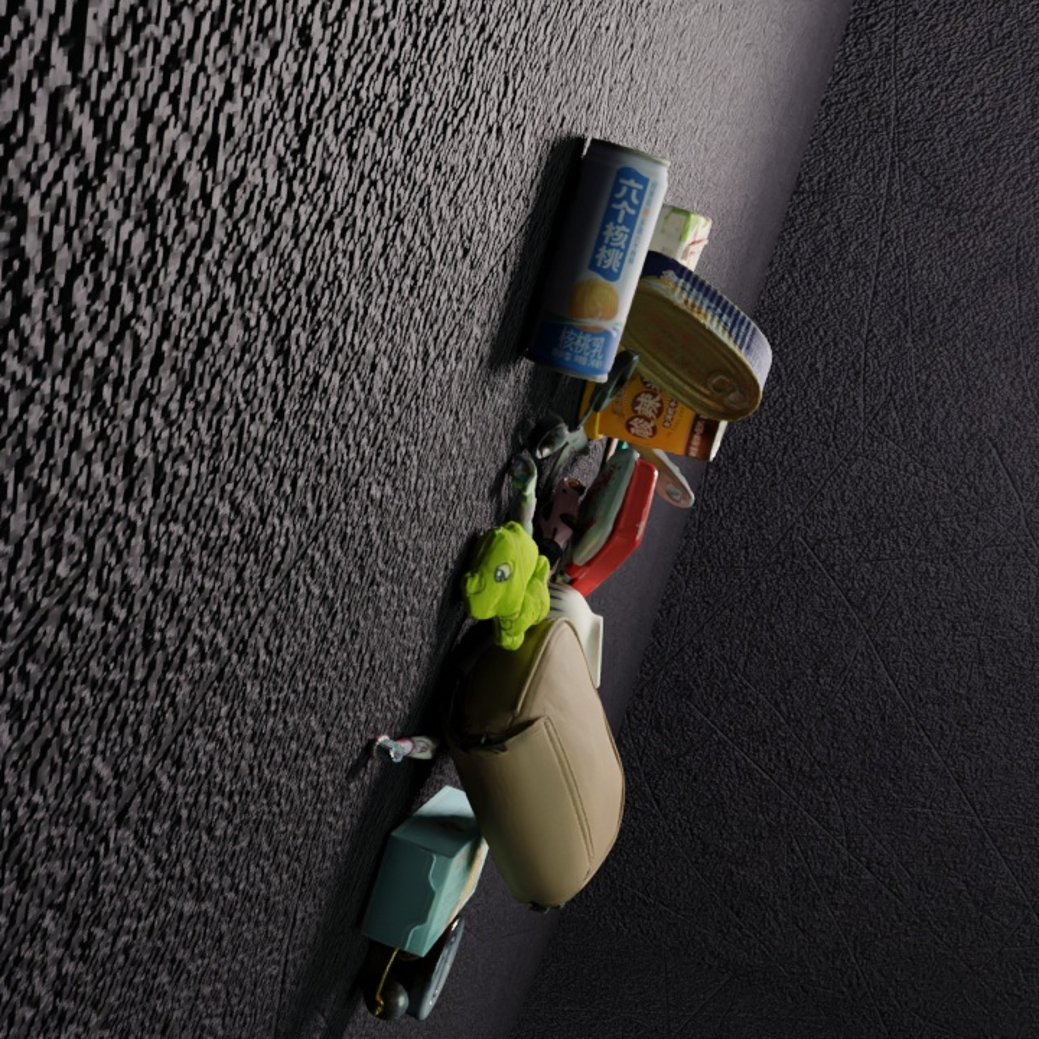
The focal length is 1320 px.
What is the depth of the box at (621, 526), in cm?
107.7
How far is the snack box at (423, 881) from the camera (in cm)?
97.4
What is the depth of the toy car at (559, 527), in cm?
104.6
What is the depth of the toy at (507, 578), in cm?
87.8
